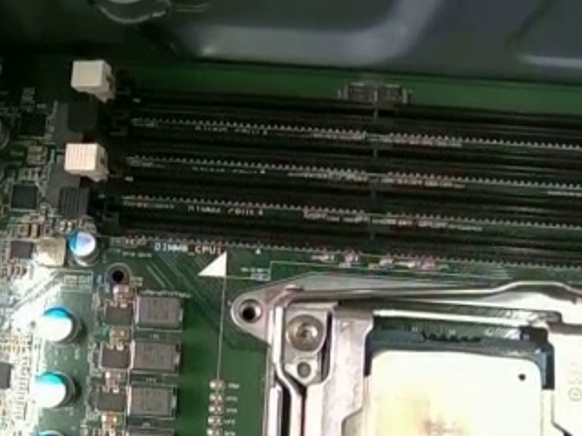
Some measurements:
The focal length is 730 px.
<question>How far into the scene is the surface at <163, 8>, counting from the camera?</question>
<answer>Approx. 167 mm</answer>
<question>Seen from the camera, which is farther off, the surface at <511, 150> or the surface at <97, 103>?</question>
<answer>The surface at <511, 150></answer>
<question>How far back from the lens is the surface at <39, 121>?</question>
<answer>Approx. 177 mm</answer>
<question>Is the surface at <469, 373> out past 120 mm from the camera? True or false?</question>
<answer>True</answer>
